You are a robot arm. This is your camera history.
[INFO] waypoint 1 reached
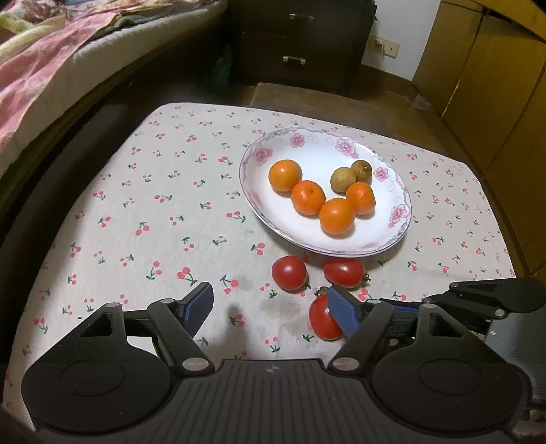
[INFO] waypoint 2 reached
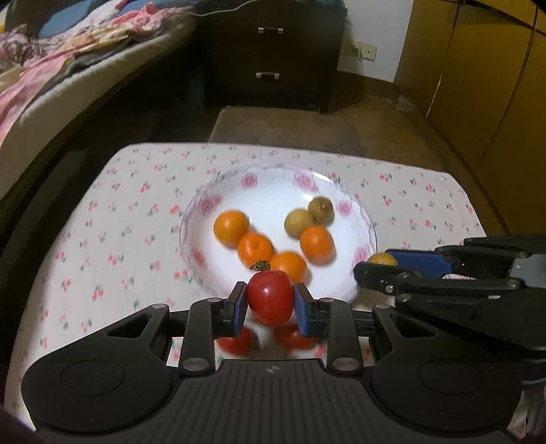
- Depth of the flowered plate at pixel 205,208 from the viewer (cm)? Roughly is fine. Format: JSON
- {"result_cm": 26}
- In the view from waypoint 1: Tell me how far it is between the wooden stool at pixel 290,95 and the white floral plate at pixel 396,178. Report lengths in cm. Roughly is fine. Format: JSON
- {"result_cm": 30}
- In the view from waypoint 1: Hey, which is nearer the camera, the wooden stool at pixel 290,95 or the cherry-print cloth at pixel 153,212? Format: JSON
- {"result": "cherry-print cloth"}
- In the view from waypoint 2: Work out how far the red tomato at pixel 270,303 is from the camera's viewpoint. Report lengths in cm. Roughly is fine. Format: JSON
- {"result_cm": 14}
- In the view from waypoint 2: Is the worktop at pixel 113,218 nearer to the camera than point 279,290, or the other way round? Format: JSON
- {"result": "point 279,290"}
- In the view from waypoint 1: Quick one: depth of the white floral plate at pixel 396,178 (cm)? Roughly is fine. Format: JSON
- {"result_cm": 27}
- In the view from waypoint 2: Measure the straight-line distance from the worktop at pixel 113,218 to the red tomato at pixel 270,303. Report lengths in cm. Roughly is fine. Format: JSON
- {"result_cm": 24}
